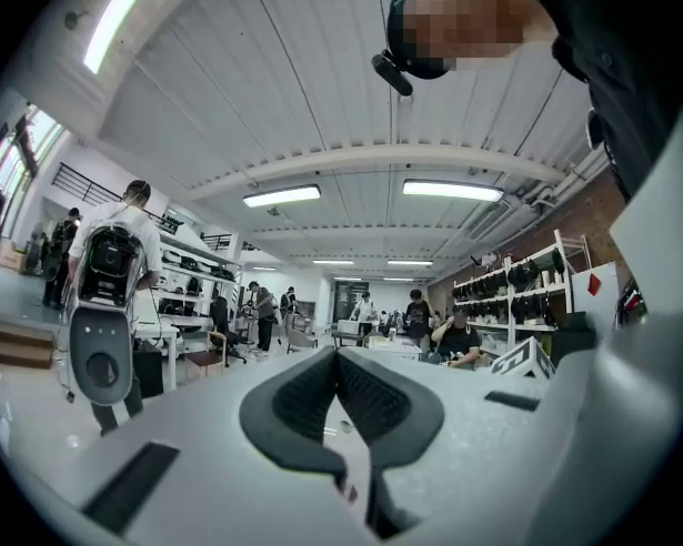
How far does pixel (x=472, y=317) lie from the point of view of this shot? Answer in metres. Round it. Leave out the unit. 2.9
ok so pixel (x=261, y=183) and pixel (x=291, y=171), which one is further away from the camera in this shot pixel (x=261, y=183)
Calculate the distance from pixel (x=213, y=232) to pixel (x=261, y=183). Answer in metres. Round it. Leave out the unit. 5.0
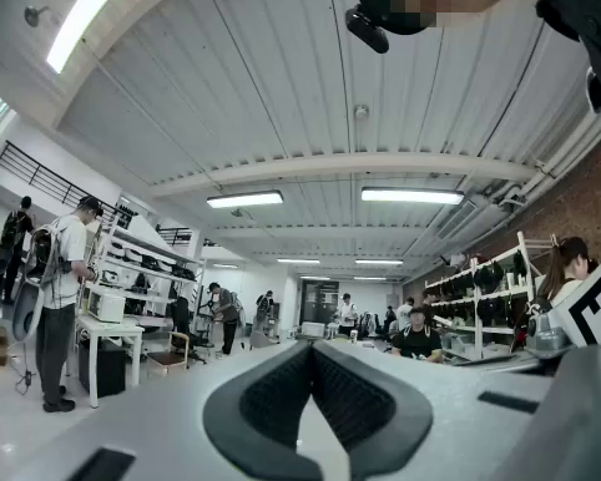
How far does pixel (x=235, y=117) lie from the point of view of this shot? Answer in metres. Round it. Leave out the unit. 1.7
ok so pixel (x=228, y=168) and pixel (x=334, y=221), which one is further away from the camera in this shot pixel (x=334, y=221)
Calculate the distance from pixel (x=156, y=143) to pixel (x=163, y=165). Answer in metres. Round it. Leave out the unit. 0.5
